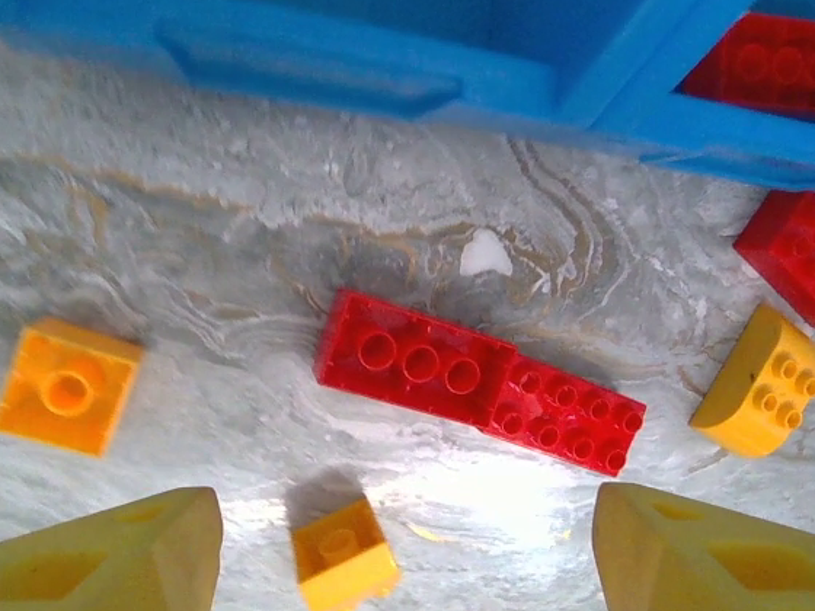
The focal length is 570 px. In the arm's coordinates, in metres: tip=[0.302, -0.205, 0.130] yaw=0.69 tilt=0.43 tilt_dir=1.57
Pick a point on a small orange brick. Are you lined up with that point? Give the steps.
Small orange brick: pixel (342, 554)
Going straight down, the gripper lands at: (322, 377)
Offset right in the image ~ 0.005 m
Offset up in the image ~ -0.060 m
Image right, in the arm's axes = (cos(yaw), sin(yaw)) = (cos(0.69), sin(0.69)) = (0.771, 0.637)
Image up, in the arm's axes = (-sin(yaw), cos(yaw)) = (-0.637, 0.771)
Move = offset right * image right + offset up * image up = 0.005 * (0.771, 0.637) + (-0.060) * (-0.637, 0.771) = (0.042, -0.043) m
New position = tip + move = (0.302, -0.205) + (0.042, -0.043) = (0.344, -0.248) m
Distance to move = sqrt(0.042**2 + (-0.043)**2) = 0.060 m
Lined up (within 0.02 m)? 0.060 >= 0.02, so no
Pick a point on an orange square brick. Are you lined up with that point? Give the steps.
Orange square brick: pixel (67, 383)
Going straight down, the gripper lands at: (322, 377)
Offset right in the image ~ -0.076 m
Offset up in the image ~ 0.003 m
Image right, in the arm's axes = (cos(yaw), sin(yaw)) = (cos(0.69), sin(0.69)) = (0.771, 0.637)
Image up, in the arm's axes = (-sin(yaw), cos(yaw)) = (-0.637, 0.771)
Move = offset right * image right + offset up * image up = -0.076 * (0.771, 0.637) + 0.003 * (-0.637, 0.771) = (-0.061, -0.046) m
New position = tip + move = (0.302, -0.205) + (-0.061, -0.046) = (0.241, -0.251) m
Distance to move = sqrt((-0.061)**2 + (-0.046)**2) = 0.076 m
Lined up (within 0.02 m)? 0.076 >= 0.02, so no
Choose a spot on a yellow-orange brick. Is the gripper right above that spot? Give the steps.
Yellow-orange brick: pixel (757, 383)
Going straight down, the gripper lands at: (322, 377)
Offset right in the image ~ 0.181 m
Offset up in the image ~ -0.016 m
Image right, in the arm's axes = (cos(yaw), sin(yaw)) = (cos(0.69), sin(0.69)) = (0.771, 0.637)
Image up, in the arm's axes = (-sin(yaw), cos(yaw)) = (-0.637, 0.771)
Move = offset right * image right + offset up * image up = 0.181 * (0.771, 0.637) + (-0.016) * (-0.637, 0.771) = (0.150, 0.103) m
New position = tip + move = (0.302, -0.205) + (0.150, 0.103) = (0.452, -0.102) m
Distance to move = sqrt(0.150**2 + 0.103**2) = 0.182 m
Lined up (within 0.02 m)? 0.182 >= 0.02, so no
